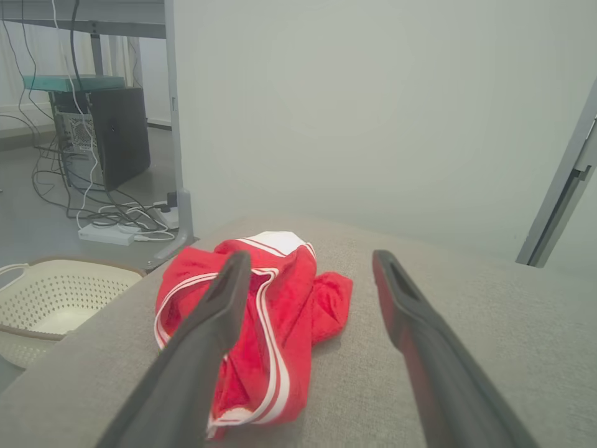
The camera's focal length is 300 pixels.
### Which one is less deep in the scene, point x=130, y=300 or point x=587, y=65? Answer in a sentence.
Point x=130, y=300 is the nearer one.

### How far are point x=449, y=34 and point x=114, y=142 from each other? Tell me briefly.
approx 156.9 cm

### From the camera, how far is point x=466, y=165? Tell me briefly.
About 67.3 cm from the camera.

